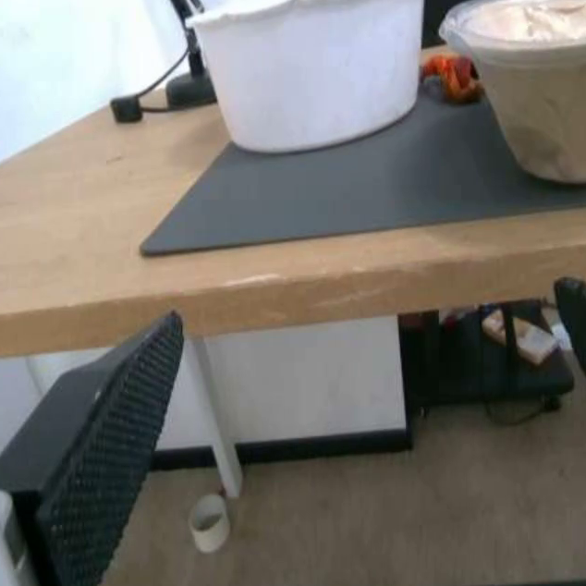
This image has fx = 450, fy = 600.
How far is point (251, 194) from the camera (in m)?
0.316
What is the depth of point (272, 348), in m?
1.070
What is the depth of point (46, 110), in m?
0.863
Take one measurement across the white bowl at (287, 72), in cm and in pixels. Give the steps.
Physical span: about 17.8 cm
Edges: (215, 89), (419, 42)
Span in the image = sqrt((419 - 215)^2 + (89 - 42)^2) = 209 px
